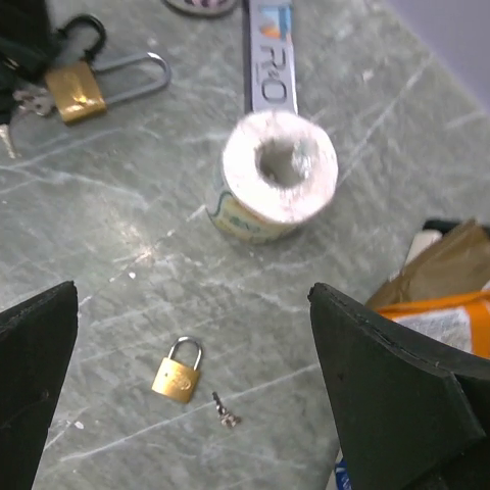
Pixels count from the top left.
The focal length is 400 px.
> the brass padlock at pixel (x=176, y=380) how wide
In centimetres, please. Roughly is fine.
4
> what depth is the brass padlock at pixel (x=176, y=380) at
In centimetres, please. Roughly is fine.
37
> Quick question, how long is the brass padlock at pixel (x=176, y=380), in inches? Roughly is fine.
2
